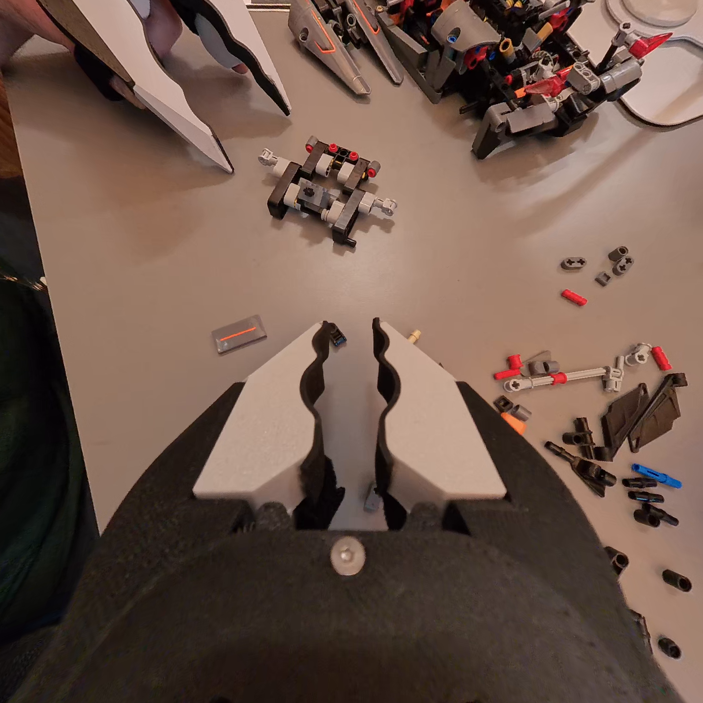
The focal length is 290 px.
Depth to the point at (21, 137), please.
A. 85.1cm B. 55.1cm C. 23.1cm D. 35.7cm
C
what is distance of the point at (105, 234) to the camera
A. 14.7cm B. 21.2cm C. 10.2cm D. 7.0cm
B
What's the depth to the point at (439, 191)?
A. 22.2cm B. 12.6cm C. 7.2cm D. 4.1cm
A
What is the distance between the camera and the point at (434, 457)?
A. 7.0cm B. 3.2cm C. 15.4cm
A
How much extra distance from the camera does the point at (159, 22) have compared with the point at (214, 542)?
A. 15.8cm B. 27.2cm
A
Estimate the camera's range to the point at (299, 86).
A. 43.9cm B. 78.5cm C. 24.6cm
C
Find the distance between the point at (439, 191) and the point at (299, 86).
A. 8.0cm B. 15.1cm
B
